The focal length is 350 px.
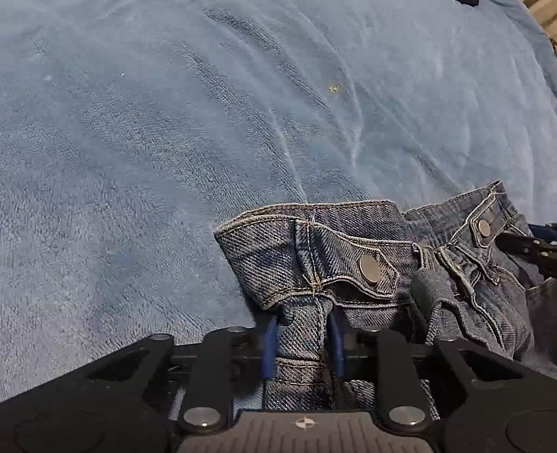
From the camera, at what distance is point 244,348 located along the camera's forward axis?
9.4cm

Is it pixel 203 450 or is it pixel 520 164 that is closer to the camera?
pixel 203 450

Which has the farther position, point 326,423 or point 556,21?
point 556,21

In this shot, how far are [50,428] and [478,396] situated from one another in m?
0.089

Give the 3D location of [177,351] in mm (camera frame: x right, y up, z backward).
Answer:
(-28, -34, -88)

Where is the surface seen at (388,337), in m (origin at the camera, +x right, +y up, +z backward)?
(0.032, -0.032, -0.094)

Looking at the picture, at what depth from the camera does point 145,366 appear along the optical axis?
3.03 inches

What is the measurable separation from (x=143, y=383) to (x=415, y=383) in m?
0.062

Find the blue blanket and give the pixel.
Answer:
(166, 94)

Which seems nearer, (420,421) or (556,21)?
(420,421)

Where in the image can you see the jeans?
(353, 267)

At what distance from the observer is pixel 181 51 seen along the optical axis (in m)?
0.174

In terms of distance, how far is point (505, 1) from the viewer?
2.958 feet

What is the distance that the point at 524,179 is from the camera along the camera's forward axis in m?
0.355

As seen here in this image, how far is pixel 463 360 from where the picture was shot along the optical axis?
0.074 metres

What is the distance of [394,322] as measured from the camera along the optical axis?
14.6 centimetres

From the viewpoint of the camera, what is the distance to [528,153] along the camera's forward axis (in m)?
0.389

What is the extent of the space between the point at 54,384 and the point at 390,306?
0.134 metres

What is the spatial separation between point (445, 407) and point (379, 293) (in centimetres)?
7.9
